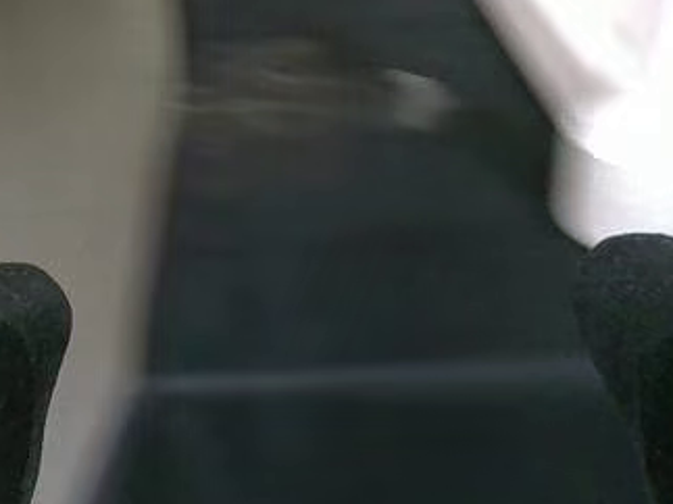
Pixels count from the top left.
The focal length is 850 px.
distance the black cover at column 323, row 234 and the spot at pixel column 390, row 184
Roughly 3.8 cm

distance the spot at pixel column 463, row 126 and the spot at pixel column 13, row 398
Roughly 29.7 cm

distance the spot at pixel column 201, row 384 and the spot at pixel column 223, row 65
Roughly 20.8 cm

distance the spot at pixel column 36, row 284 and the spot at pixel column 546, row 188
Roughly 25.0 cm

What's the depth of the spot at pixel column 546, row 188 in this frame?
Roughly 31.7 cm

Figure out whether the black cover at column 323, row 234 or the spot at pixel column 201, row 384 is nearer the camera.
The spot at pixel column 201, row 384

